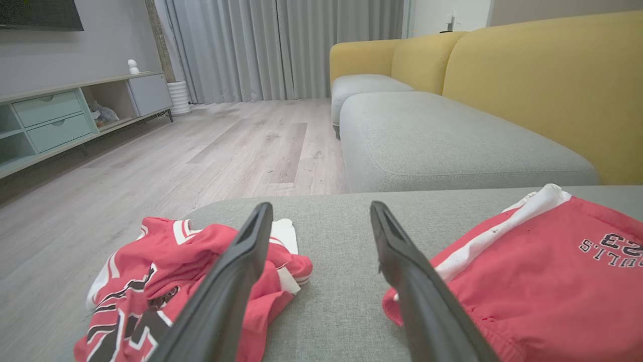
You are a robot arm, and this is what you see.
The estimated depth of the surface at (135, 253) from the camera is 284 mm.
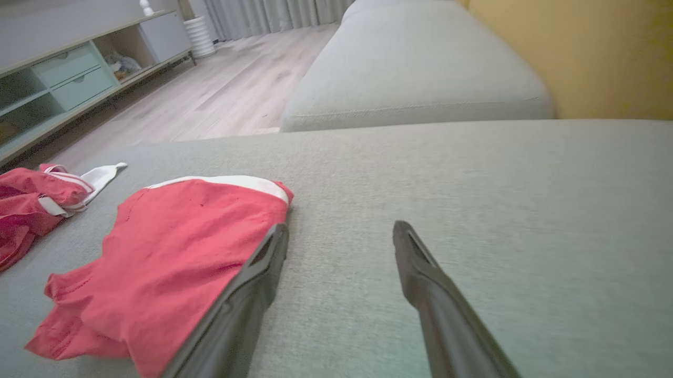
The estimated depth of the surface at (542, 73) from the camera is 540 mm.
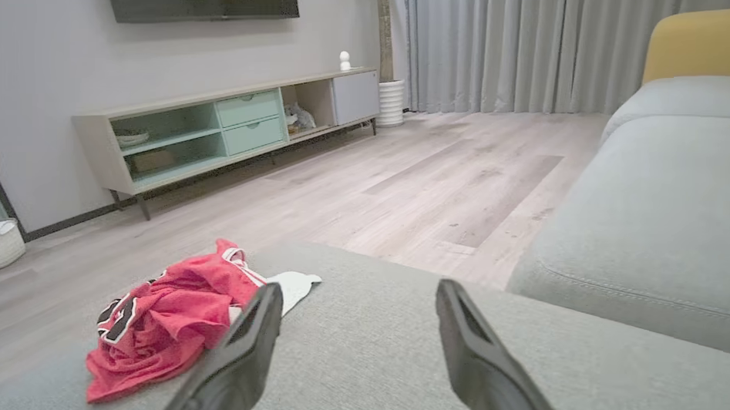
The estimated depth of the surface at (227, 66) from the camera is 2515 mm.
